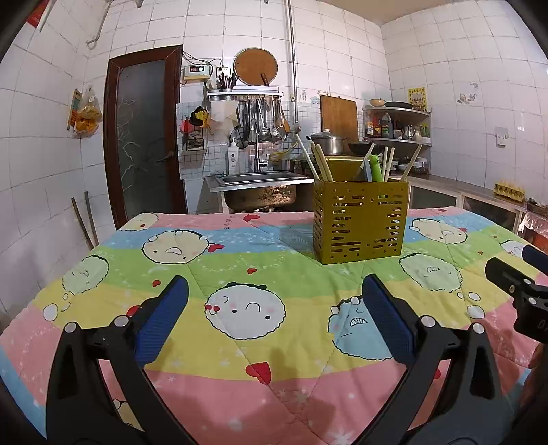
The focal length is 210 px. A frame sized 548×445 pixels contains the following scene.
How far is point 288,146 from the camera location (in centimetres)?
164.7

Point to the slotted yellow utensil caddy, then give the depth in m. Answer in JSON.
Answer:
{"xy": [360, 223], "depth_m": 0.306}

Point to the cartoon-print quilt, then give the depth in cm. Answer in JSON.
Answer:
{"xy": [240, 359], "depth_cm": 16.1}

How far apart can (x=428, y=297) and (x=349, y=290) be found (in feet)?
0.371

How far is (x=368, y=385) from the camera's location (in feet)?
0.394

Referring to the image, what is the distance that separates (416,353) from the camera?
0.049 m

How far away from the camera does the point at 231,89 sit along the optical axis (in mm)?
1332

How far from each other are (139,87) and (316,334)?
182.6 centimetres

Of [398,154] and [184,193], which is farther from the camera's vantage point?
[398,154]

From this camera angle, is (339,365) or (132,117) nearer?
(339,365)

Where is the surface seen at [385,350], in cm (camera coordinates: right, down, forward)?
(10.7, 12.7, 15.3)

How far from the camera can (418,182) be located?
1.385 meters

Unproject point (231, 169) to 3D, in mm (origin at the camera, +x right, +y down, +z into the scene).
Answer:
(-316, -357, 1525)

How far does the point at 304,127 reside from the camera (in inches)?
66.24

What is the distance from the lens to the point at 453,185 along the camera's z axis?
113.7cm

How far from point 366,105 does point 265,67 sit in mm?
1123

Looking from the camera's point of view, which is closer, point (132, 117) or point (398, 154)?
point (132, 117)

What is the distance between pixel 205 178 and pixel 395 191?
1.422 meters

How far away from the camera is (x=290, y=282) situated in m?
0.277
